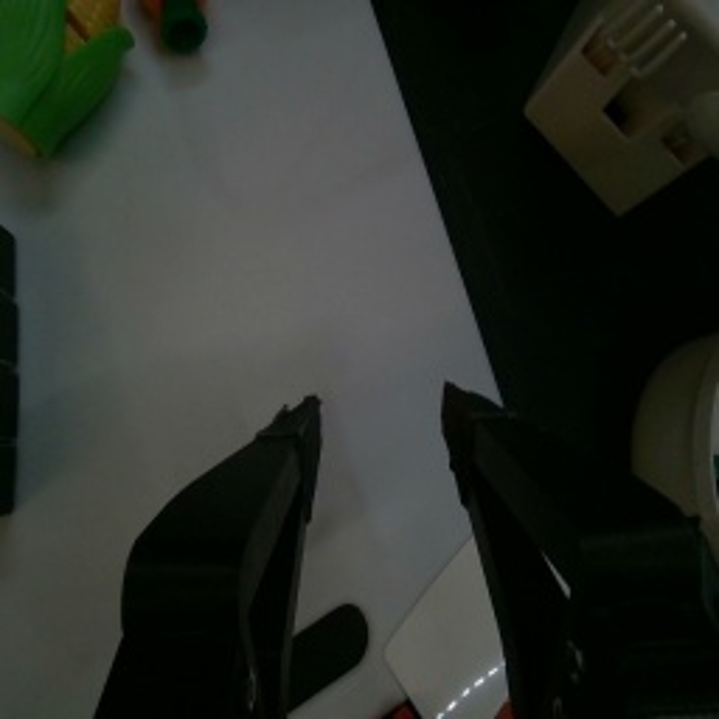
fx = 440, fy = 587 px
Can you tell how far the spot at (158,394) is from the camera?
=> The depth is 19 centimeters.
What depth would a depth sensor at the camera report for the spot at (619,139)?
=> Roughly 21 centimeters.
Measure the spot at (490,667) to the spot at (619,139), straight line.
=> Roughly 20 centimeters in a straight line.
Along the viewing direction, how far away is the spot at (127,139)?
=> Depth: 19 centimeters.
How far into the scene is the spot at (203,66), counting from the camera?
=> About 20 centimeters.
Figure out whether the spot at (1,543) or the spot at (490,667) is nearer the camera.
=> The spot at (1,543), it seems.
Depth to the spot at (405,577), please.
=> 20 centimeters, roughly.
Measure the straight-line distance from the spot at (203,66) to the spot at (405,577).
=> It comes to 20 centimeters.
